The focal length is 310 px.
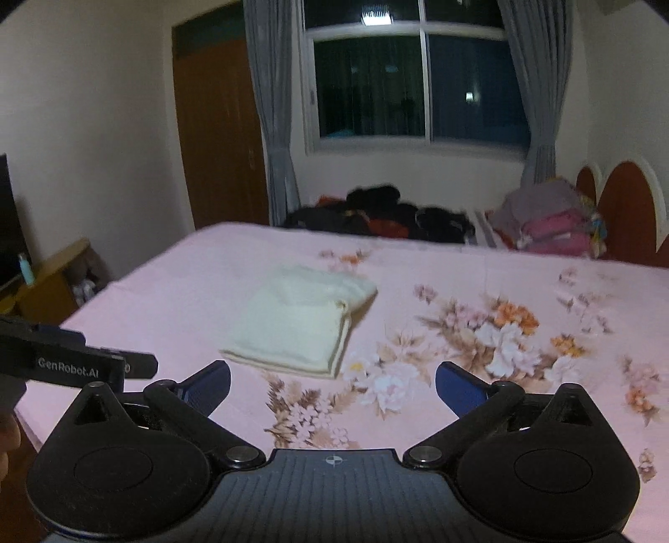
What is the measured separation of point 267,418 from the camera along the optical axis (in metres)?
0.375

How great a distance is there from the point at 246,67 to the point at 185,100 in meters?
0.671

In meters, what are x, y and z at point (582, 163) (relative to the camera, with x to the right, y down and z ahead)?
(1.818, -0.918, 1.585)

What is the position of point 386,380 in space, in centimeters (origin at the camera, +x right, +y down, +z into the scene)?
(7.5, 13.1, 42.7)

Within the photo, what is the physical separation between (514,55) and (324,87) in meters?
1.431

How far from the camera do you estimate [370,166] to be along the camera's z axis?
84.52 inches

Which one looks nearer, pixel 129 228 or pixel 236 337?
pixel 236 337

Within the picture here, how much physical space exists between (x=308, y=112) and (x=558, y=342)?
2.235 meters

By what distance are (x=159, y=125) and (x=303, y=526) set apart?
9.987 feet

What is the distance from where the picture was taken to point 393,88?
187.3 cm

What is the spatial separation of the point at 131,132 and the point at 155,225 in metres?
0.862

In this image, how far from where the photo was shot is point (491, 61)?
154.8 cm

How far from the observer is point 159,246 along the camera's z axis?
2449 millimetres

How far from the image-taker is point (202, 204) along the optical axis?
2603mm

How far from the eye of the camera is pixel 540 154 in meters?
1.672

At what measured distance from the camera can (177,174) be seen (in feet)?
8.237

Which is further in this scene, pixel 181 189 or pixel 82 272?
pixel 181 189

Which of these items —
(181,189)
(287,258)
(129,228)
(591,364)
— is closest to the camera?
(591,364)

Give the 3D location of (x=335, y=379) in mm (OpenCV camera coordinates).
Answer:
(4, 130, 437)

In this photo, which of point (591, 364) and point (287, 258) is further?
point (287, 258)

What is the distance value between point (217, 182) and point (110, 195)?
946mm

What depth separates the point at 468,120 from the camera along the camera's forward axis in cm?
183.9

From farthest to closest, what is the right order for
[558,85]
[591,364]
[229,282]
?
[558,85], [229,282], [591,364]
